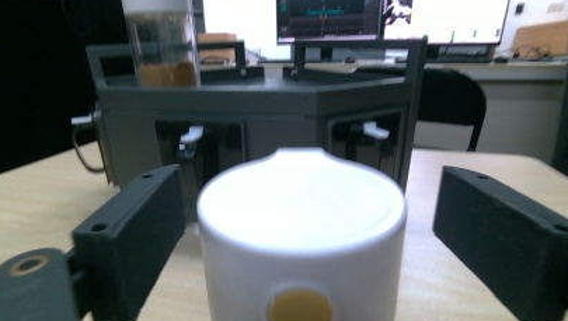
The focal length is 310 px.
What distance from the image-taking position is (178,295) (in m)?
0.215

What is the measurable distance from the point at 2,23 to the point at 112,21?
1.303 ft

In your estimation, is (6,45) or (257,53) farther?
(257,53)

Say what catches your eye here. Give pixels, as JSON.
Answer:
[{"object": "white canister", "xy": [300, 238]}, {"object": "grey tray box", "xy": [265, 125]}]

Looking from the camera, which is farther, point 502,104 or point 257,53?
point 257,53

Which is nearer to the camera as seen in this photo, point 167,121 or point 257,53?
point 167,121

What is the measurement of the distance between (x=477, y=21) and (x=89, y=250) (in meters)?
1.929

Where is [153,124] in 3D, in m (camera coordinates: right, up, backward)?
(-0.112, 0.031, -0.260)

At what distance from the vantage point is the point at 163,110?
251 millimetres

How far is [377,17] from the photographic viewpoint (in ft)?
5.643

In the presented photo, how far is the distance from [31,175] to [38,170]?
0.024 meters

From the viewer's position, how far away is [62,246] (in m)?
0.267

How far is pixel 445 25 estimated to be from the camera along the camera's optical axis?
158.9 cm

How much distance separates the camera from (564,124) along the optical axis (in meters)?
1.058

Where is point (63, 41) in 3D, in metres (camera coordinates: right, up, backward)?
(-1.032, 0.559, -1.412)

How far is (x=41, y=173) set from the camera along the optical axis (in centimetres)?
44.9

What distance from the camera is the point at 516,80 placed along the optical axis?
1.376 m

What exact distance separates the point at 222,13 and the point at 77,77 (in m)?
2.988
